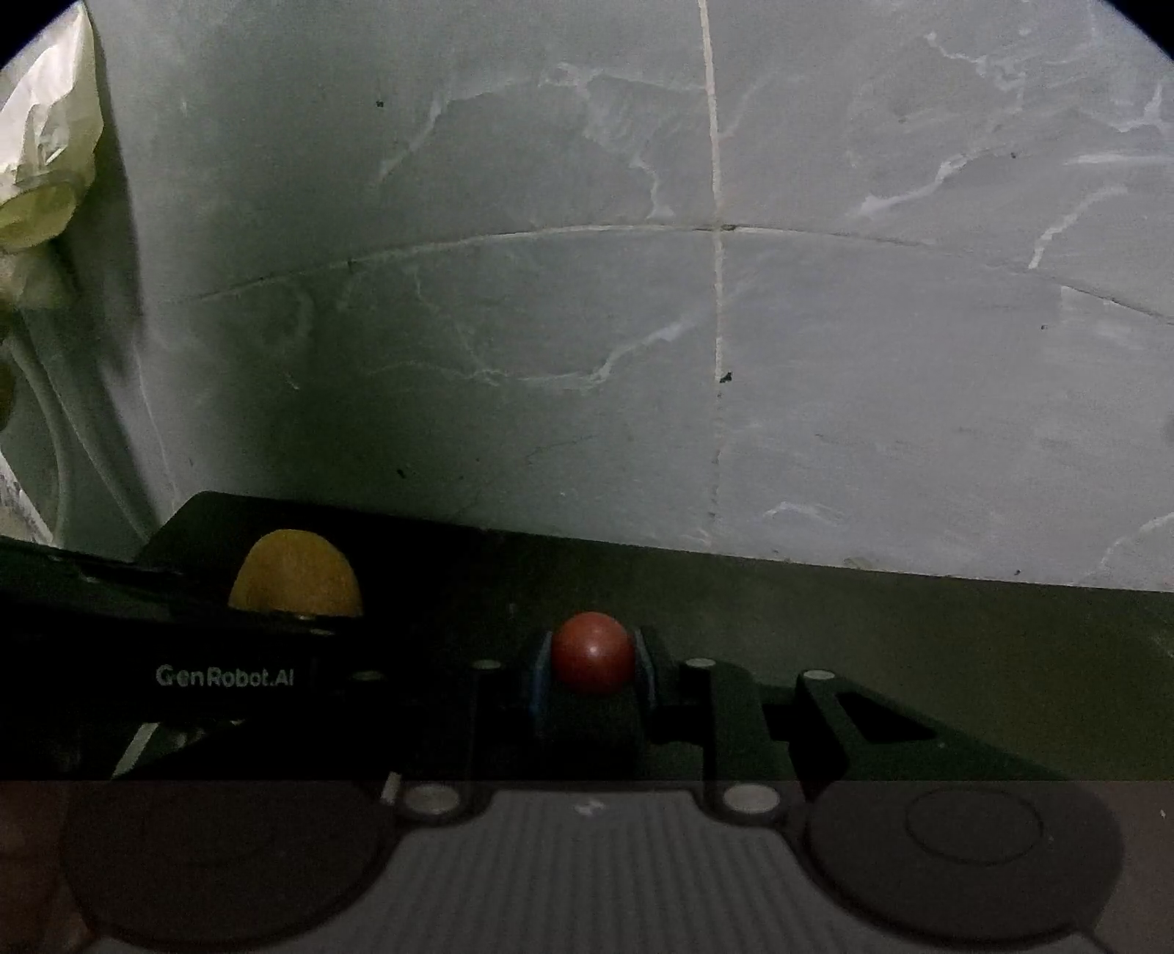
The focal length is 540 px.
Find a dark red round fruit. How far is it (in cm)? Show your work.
Position in the image: (593, 654)
Opposite edges: (593, 611), (593, 693)
Size in the image = 693 - 611 = 82 px
True size ≈ 1.8 cm
Distance = focal length × true size / size in the image = 540 × 1.8 / 82 = 11.9 cm
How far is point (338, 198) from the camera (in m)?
0.167
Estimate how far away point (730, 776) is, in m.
0.060
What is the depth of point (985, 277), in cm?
13.0
